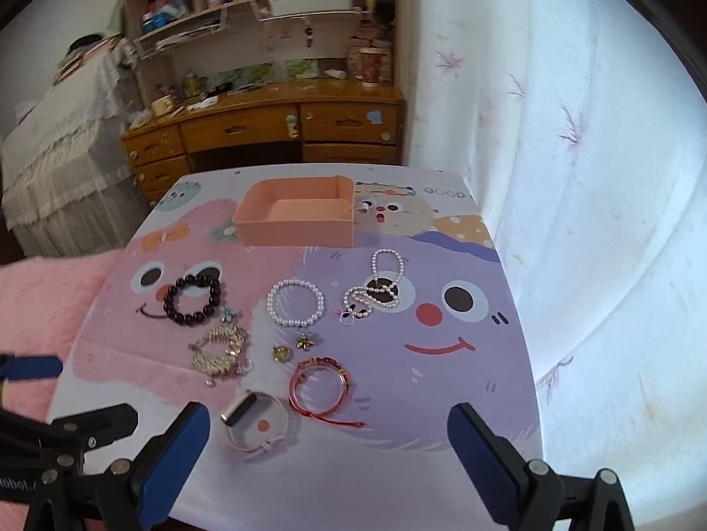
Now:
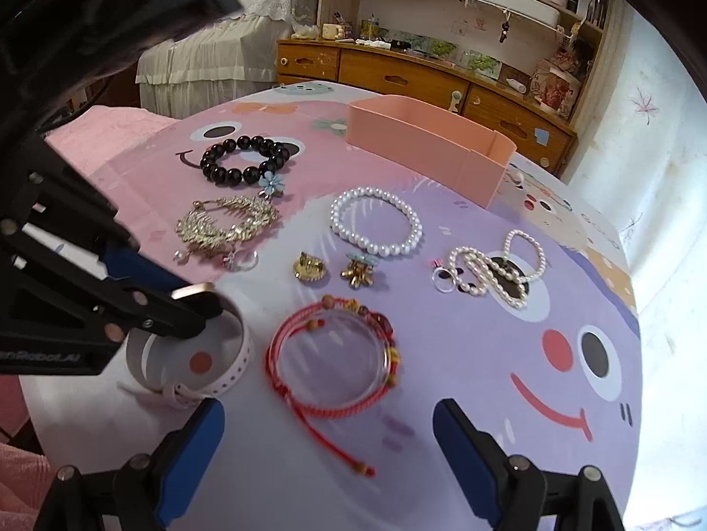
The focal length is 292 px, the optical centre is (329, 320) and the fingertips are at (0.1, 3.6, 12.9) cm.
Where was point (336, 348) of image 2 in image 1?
[316, 382]
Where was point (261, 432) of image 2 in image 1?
[310, 435]
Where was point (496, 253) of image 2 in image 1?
[369, 278]
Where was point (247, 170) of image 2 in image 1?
[204, 309]
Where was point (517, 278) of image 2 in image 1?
[387, 289]
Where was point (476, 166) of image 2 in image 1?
[333, 228]
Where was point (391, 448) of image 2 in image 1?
[364, 410]
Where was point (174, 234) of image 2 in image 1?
[196, 372]
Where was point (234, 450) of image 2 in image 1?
[305, 449]
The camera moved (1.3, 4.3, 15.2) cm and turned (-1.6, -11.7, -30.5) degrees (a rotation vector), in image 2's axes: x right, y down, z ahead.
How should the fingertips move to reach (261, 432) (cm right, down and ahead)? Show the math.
In image 1: (310, 435)
Lens distortion: small
Corrected for the turn = (310, 435) rotated by (1.6, 11.7, 30.5) degrees = (314, 415)
Parallax in x = 314 - 261 = 53 px
Pixels from centre = 314 - 329 = -15 px
Depth = (focal length * move right - pixels from centre * move ahead) / parallax = (292 * 1.3 - (-15) * 15.2) / 53 = (379.6 - (-228)) / 53 = 607.6 / 53 = 11.5 cm
Right of the camera ≈ -2.8 cm
Down from the camera ≈ 4.7 cm
Offset = (right, down, depth) - fingertips = (-2.8, 4.7, 11.5) - (0.1, 3.6, 12.9) = (-2.9, 1.1, -1.4) cm
Between the fingers? maybe
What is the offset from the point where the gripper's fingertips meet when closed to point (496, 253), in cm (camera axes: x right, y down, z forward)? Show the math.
In image 1: (369, 278)
Lens distortion: too large to triangulate
Depth ≈ 20.2 cm
Right of the camera ≈ 13.4 cm
Down from the camera ≈ -5.4 cm
Offset = (right, down, depth) - fingertips = (13.4, -5.4, 20.2) - (0.1, 3.6, 12.9) = (13.3, -9.0, 7.3) cm
Between the fingers? no
